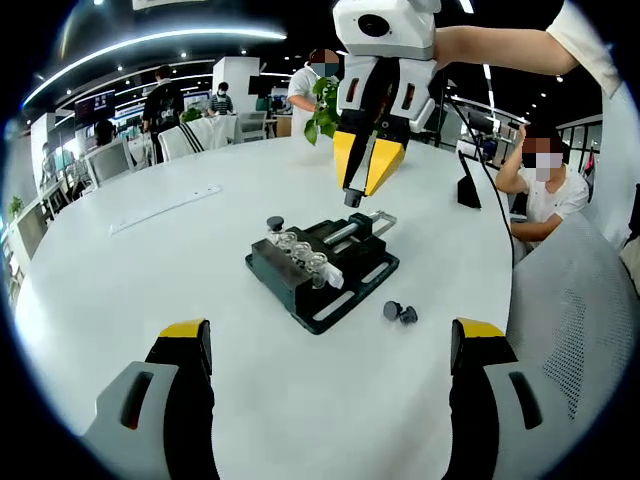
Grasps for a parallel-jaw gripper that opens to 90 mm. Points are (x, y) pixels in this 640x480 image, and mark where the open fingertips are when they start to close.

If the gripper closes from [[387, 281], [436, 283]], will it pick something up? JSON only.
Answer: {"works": false, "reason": "misses"}

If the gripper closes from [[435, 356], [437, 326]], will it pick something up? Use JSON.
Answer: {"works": false, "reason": "misses"}

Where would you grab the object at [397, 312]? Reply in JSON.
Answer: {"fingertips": [[395, 330], [402, 304]]}

